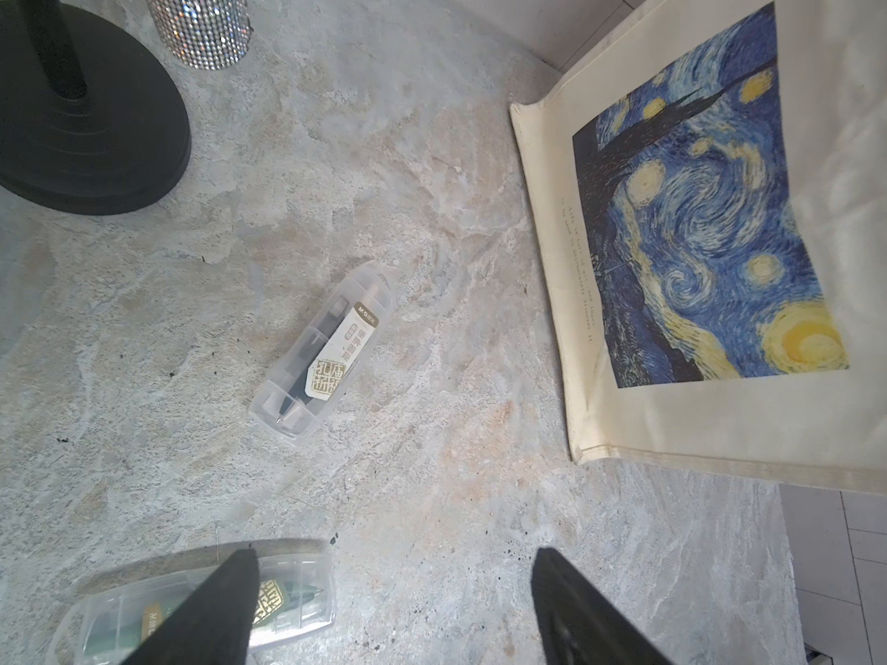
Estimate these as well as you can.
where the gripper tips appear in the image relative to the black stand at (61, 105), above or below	Below.
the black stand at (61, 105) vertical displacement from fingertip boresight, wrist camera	10.8 cm up.
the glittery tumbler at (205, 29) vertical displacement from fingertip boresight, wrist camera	12.8 cm up.
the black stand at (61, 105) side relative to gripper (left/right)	Left.
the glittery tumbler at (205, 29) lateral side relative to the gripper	Left.
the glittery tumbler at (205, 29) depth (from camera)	14.8 cm.
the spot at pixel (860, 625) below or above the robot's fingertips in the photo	Below.
